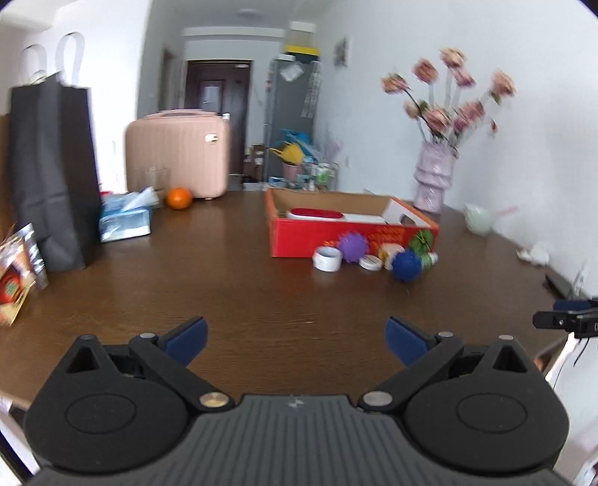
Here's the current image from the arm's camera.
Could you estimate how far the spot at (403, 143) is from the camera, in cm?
136.8
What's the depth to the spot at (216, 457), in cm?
4.0
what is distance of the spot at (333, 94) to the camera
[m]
2.377
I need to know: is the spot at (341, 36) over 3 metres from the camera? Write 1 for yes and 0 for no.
0
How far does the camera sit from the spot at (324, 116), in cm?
265.4
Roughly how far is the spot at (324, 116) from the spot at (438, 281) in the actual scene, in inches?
103.9
